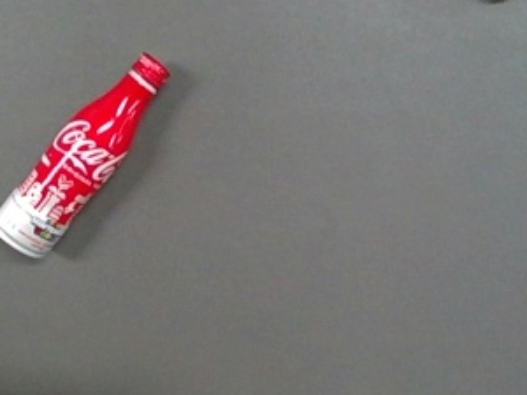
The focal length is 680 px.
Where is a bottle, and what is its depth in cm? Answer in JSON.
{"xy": [86, 150], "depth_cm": 52.8}
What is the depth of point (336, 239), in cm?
58.6
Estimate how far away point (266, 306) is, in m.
0.59
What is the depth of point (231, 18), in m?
0.56
